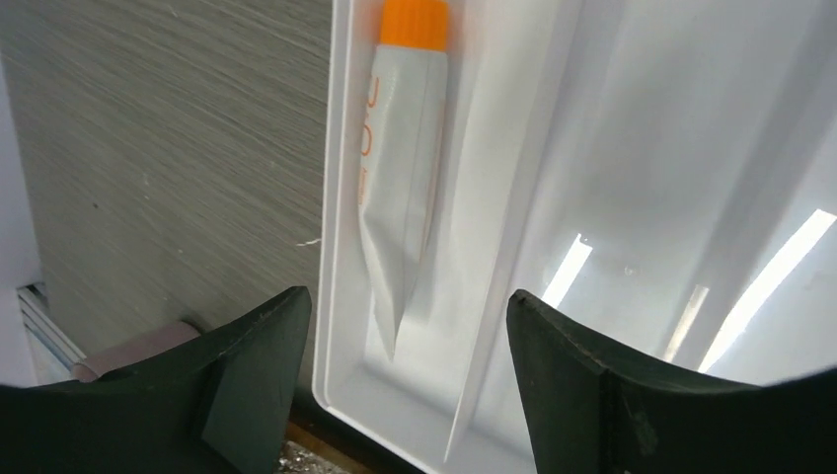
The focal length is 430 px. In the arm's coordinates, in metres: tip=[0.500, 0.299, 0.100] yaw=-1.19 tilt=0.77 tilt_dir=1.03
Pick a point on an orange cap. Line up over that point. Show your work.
Orange cap: at (414, 22)
Where the gripper would land: (482, 241)
Gap right in the picture ≈ -0.021 m
Gap up in the picture ≈ 0.095 m
Picture right, in the arm's axes = (cos(yaw), sin(yaw)) = (cos(-1.19), sin(-1.19)) = (0.372, -0.928)
Picture up, in the arm's axes = (-sin(yaw), cos(yaw)) = (0.928, 0.372)
Move = gap right × picture right + gap up × picture up = -0.021 × (0.372, -0.928) + 0.095 × (0.928, 0.372) = (0.080, 0.055) m
Target = tip + move = (0.500, 0.299) + (0.080, 0.055) = (0.580, 0.354) m
Distance to move = √(0.080² + 0.055²) = 0.097 m
Already lined up (within 0.02 m)? 0.097 ≥ 0.02, so no
